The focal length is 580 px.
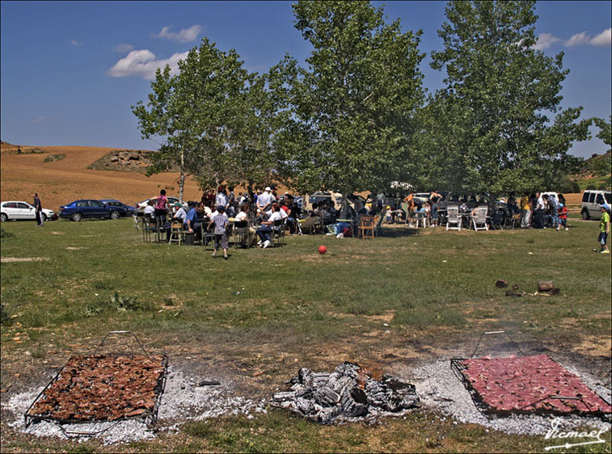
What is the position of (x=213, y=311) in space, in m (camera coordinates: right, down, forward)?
(-1.57, 1.42, 9.82)

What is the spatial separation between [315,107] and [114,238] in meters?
9.40

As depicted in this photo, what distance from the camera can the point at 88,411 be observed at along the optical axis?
223 inches

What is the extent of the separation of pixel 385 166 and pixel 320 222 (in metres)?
3.42

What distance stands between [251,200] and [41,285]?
19.1m

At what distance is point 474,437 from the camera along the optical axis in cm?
528

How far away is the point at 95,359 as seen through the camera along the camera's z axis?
696 cm

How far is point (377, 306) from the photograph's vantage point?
1005 centimetres

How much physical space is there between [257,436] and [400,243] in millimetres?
15625

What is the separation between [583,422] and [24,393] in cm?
571

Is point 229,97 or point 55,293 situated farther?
point 229,97

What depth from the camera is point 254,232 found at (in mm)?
18750

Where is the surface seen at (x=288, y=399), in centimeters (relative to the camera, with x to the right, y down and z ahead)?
(-18, 177, 598)

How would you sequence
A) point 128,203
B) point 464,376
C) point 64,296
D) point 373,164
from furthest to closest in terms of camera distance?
point 128,203 → point 373,164 → point 64,296 → point 464,376

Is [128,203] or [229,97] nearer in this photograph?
[229,97]

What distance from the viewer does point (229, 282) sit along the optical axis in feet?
40.9

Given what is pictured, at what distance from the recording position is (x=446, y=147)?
29203mm

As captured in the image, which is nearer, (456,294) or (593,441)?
(593,441)

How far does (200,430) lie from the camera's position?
5.40 metres

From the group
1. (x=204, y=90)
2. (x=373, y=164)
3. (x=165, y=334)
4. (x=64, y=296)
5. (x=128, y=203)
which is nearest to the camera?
(x=165, y=334)

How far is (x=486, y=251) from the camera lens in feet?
59.5

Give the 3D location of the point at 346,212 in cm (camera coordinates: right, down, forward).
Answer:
(163, -57, 2347)

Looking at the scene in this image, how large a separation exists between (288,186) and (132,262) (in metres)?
13.7
